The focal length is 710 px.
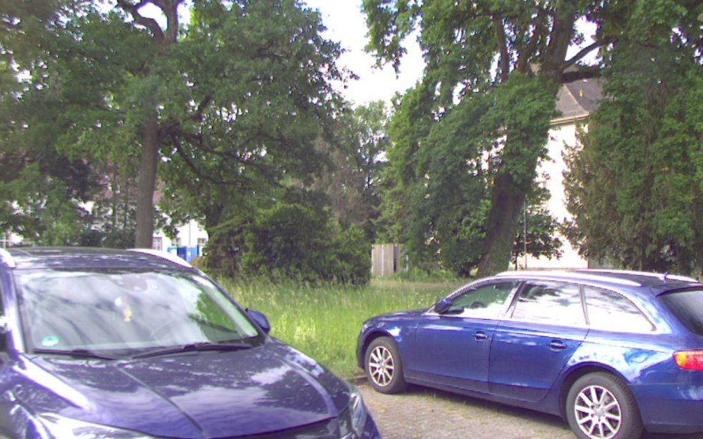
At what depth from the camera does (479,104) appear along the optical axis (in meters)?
22.7

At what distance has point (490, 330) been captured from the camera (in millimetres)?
6927

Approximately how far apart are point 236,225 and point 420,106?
32.0ft

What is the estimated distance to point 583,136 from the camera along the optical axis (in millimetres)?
44619

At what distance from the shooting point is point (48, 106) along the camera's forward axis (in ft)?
71.1

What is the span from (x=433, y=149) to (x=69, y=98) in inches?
455

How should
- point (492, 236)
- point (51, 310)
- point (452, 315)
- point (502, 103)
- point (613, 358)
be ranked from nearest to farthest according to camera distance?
1. point (51, 310)
2. point (613, 358)
3. point (452, 315)
4. point (502, 103)
5. point (492, 236)

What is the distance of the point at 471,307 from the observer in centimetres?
762

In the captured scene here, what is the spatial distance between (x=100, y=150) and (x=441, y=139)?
13.2m

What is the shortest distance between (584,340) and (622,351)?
0.36 metres

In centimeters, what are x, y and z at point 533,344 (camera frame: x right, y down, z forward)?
(166, 110, 652)

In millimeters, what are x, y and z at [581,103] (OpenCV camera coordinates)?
(17364, -8357, 54732)

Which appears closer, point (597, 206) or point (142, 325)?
point (142, 325)

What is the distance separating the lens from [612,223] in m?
41.7

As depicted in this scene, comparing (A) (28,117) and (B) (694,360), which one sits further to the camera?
(A) (28,117)

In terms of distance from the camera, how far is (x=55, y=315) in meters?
5.40

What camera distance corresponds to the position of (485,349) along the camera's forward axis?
696 centimetres

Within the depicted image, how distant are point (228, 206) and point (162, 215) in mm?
16214

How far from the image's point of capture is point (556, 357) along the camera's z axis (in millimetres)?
6329

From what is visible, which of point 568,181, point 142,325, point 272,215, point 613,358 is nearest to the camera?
point 142,325

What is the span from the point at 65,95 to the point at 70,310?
17.3 meters

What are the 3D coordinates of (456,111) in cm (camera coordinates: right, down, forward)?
(344, -338, 2360)

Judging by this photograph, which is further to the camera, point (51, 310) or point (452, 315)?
point (452, 315)
